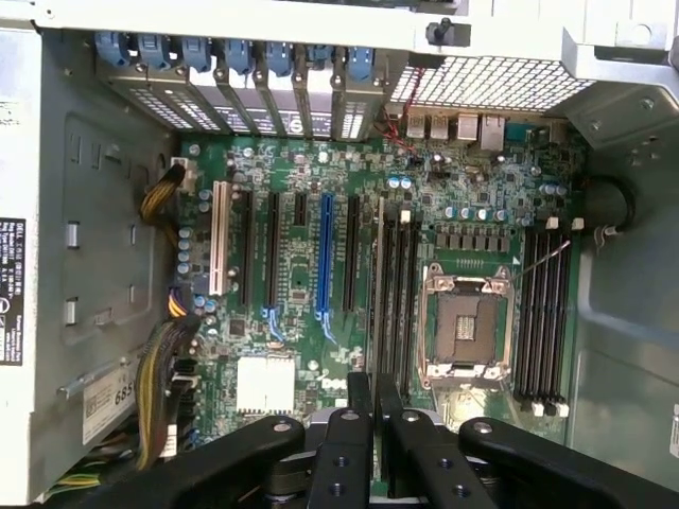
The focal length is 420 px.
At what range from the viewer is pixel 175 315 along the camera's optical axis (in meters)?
0.295

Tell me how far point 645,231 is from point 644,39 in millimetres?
130

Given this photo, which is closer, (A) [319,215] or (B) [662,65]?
(B) [662,65]

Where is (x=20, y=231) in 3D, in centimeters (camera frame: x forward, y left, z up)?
(17.8, 13.7, 1.2)

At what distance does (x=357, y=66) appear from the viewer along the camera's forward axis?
0.671ft

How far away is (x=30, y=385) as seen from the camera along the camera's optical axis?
182 millimetres

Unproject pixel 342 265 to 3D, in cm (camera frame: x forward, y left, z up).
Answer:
(33.2, -0.3, -0.5)

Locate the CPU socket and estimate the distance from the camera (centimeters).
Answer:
(465, 325), 33.6 centimeters

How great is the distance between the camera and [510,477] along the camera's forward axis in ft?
0.308

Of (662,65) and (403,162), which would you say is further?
(403,162)

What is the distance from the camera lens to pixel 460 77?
23.8cm

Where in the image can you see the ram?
(380, 286)

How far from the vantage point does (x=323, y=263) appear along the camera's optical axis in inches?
12.66

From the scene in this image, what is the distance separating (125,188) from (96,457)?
171 mm

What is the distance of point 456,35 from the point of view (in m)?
0.178

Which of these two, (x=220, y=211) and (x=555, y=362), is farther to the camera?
(x=555, y=362)

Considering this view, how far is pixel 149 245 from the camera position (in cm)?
29.4

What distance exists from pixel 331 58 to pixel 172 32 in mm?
78

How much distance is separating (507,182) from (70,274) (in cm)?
30.5
